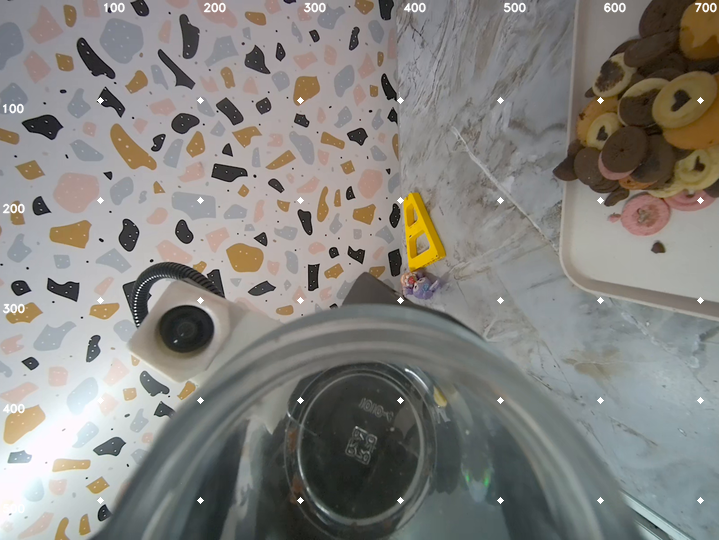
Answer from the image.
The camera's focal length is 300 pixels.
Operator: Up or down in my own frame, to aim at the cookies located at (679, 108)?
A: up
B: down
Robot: A
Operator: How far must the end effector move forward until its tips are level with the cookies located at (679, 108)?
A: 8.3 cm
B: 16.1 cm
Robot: B
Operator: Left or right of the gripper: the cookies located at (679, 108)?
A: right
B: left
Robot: A
